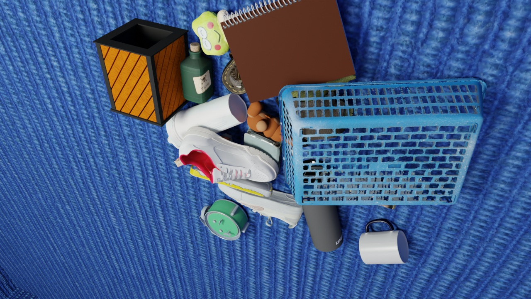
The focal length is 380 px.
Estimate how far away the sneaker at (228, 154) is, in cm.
88.0
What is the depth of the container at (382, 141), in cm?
71.6
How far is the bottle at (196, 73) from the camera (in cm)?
85.6
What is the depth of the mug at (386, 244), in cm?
94.8
